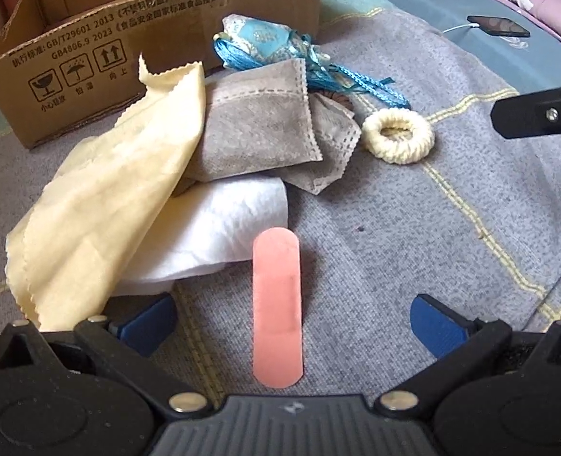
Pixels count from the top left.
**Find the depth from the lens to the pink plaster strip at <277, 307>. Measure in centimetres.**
14.5 centimetres or so.

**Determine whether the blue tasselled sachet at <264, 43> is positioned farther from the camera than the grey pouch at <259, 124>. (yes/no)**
yes

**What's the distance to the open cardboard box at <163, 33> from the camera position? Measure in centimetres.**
About 20.2 centimetres from the camera.

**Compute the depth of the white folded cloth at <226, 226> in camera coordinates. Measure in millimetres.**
150 millimetres or so.

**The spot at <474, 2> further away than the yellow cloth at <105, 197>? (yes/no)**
yes

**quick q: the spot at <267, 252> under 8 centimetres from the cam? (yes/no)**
no

